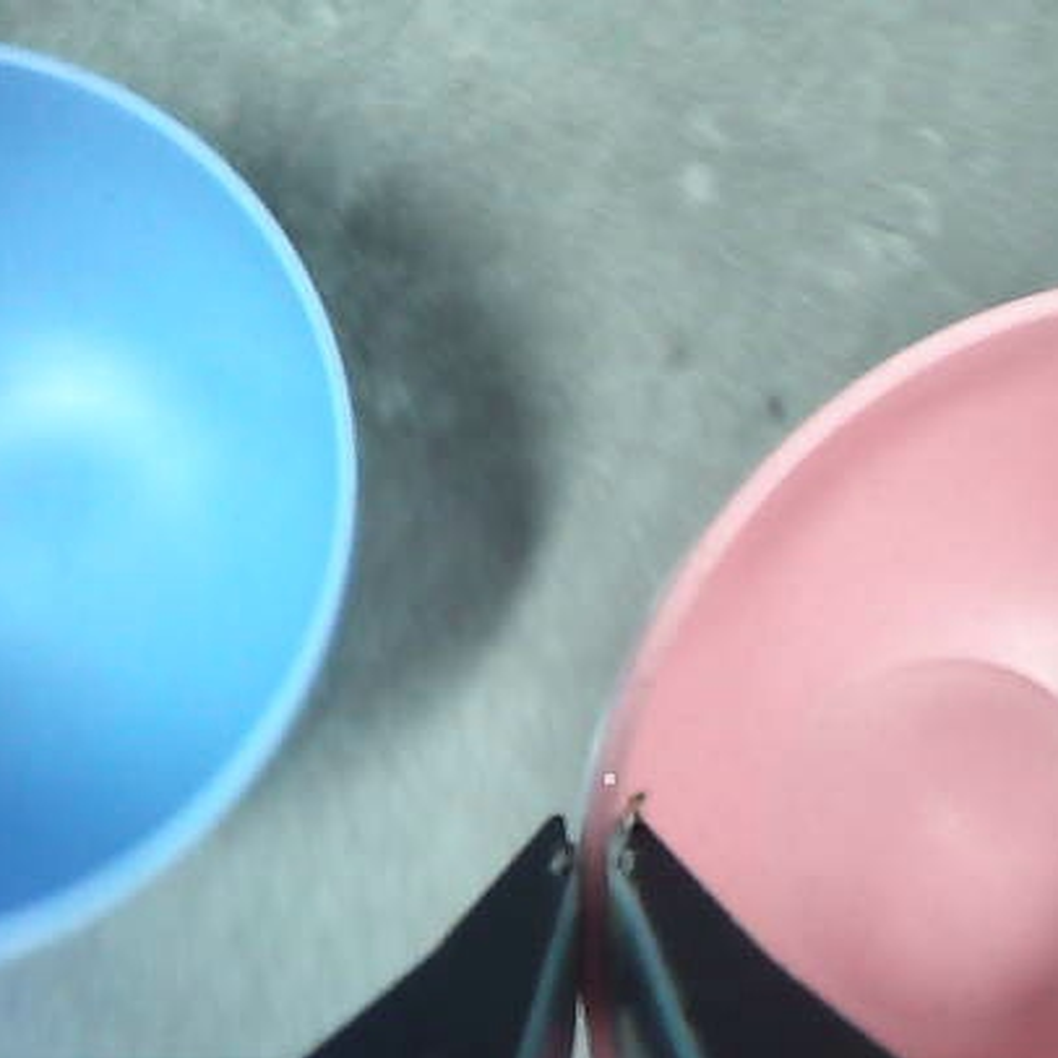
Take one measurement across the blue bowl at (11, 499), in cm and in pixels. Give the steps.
Real size ≈ 13.7 cm
Edges: (48, 61), (48, 939)
Size in the image = 939 - 61 = 878 px
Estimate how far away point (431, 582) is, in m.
0.26
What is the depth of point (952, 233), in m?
0.27
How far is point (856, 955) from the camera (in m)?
0.17
